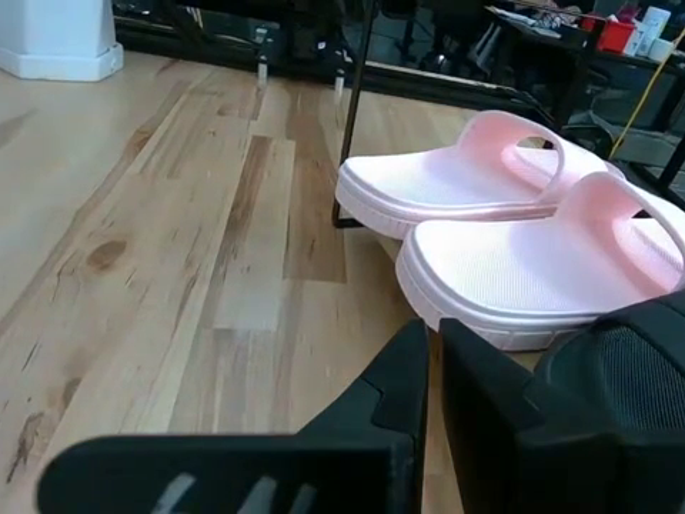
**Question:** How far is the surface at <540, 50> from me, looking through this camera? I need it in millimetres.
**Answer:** Maybe 2488 millimetres.

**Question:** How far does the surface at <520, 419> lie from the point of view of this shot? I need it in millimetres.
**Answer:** Maybe 60 millimetres.

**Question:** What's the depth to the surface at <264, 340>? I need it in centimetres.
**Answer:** 27.0 centimetres from the camera.

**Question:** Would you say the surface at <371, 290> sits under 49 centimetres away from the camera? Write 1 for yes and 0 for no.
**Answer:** 1

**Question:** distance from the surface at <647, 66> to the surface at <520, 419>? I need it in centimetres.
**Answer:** About 287.2 centimetres.

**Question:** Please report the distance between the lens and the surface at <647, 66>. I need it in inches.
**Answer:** Close to 88.2 inches.

